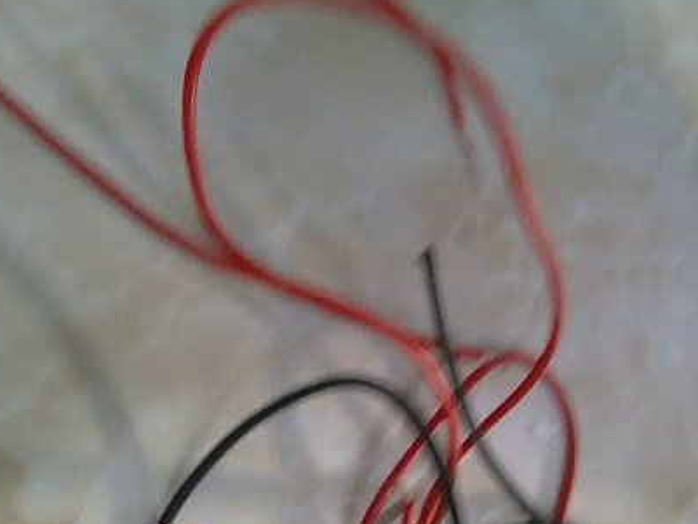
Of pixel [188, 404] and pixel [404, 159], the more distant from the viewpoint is pixel [404, 159].
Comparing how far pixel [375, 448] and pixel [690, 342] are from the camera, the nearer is pixel [375, 448].
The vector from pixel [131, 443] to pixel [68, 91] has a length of 3.4in.
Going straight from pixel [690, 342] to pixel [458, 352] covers 4.0in.
